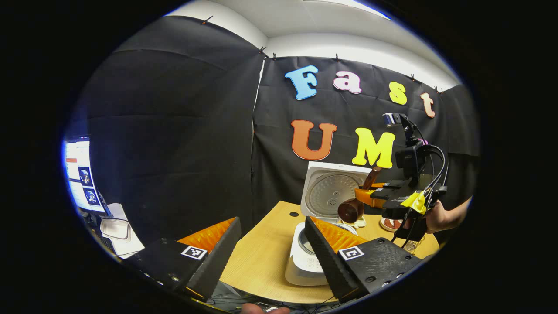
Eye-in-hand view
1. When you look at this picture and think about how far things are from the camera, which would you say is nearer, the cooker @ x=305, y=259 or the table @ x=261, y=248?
the cooker
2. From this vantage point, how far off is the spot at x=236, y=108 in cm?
roughly 81.3 cm
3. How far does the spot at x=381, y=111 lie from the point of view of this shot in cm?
roughly 75.3 cm
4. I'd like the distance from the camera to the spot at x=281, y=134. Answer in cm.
roughly 96.8 cm
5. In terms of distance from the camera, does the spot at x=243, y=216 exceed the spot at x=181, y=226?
yes
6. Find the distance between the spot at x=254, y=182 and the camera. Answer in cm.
roughly 103.1 cm
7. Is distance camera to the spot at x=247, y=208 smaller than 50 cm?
no
